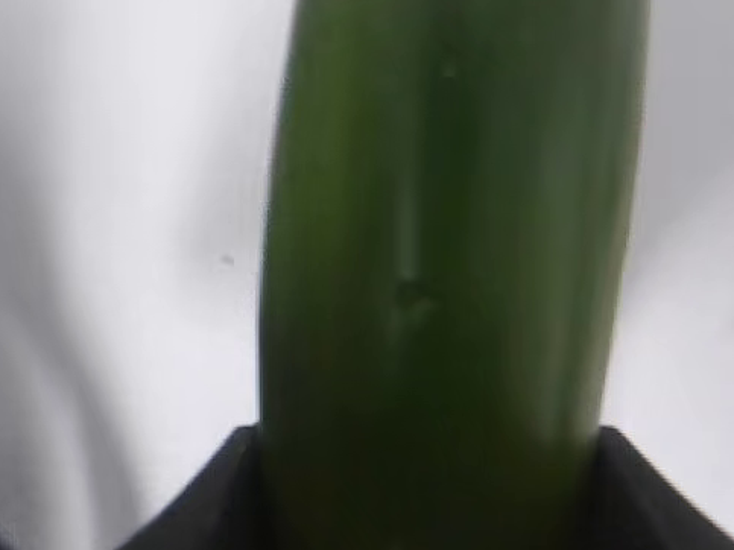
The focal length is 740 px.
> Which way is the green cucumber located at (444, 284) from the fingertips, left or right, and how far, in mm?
Right by 2 mm
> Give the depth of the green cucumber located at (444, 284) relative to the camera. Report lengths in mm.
86 mm
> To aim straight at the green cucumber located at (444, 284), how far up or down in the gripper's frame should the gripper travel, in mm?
Up by 41 mm
